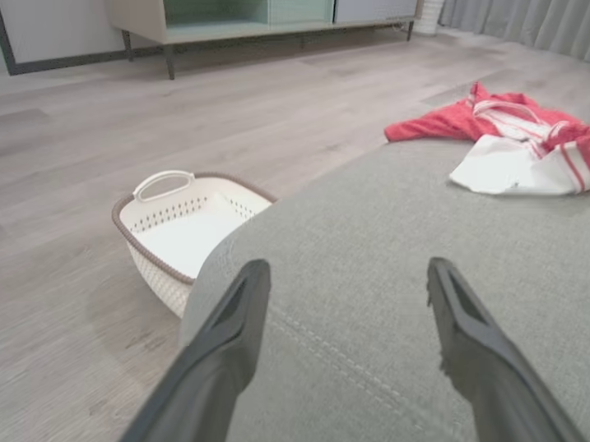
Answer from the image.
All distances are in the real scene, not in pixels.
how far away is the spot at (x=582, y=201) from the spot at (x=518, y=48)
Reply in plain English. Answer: Roughly 3531 mm in a straight line.
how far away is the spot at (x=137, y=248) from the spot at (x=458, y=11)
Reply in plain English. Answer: Roughly 4053 mm in a straight line.
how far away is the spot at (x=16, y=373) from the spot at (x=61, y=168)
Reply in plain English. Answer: Roughly 651 mm in a straight line.
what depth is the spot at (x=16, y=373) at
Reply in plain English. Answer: Approximately 616 mm.
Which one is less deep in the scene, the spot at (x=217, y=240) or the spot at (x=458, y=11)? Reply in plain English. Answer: The spot at (x=217, y=240), I think.
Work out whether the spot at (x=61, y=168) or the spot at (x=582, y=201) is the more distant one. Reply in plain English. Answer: Farther: the spot at (x=61, y=168)
